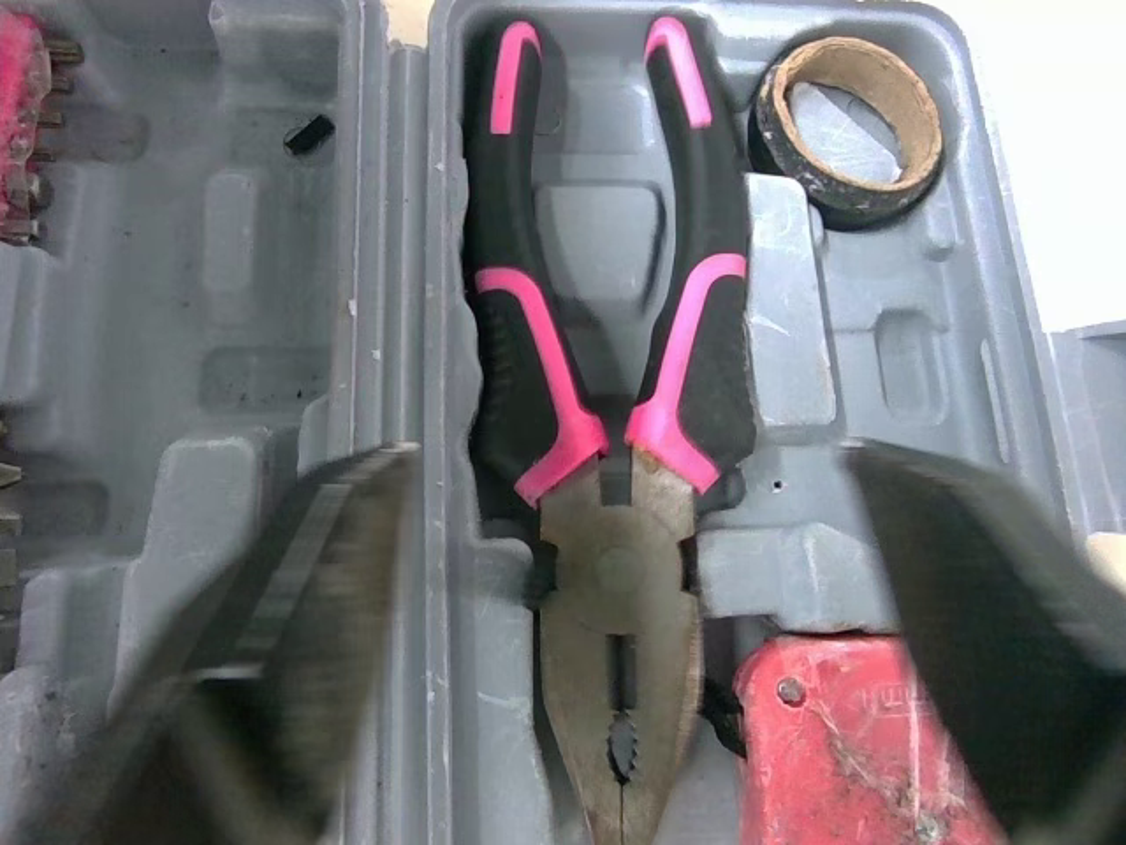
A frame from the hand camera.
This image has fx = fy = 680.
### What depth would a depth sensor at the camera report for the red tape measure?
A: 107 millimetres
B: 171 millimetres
A

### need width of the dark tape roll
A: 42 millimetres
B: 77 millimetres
A

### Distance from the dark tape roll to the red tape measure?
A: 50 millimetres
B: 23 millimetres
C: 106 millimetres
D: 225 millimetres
C

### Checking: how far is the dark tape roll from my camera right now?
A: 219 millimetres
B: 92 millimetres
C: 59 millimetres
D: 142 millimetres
D

